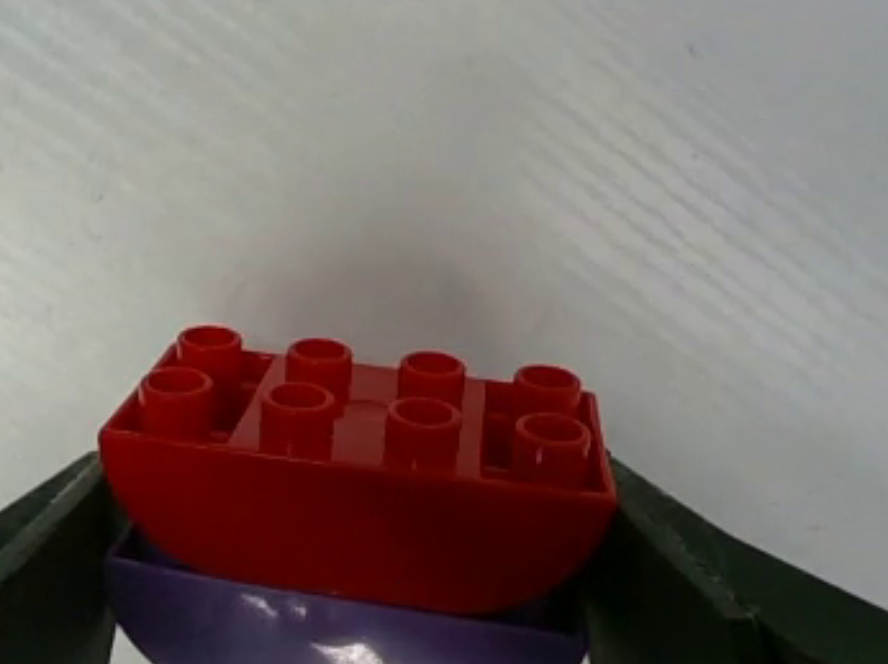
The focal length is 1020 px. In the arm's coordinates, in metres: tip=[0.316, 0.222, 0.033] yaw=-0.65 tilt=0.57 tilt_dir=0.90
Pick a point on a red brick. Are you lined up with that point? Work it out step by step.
Red brick: pixel (350, 467)
Going straight down, the gripper lands at: (345, 475)
Error right in the image ≈ 0.001 m
Error up in the image ≈ 0.017 m
Image right, in the arm's axes = (cos(yaw), sin(yaw)) = (cos(-0.65), sin(-0.65)) = (0.796, -0.605)
Image up, in the arm's axes = (-sin(yaw), cos(yaw)) = (0.605, 0.796)
Move = error right · image right + error up · image up = 0.001 · (0.796, -0.605) + 0.017 · (0.605, 0.796) = (0.011, 0.013) m
Target = tip + move = (0.316, 0.222) + (0.011, 0.013) = (0.327, 0.235) m
Length of the move = √(0.011² + 0.013²) = 0.017 m
Lined up (within 0.02 m)? 0.017 < 0.02, so yes
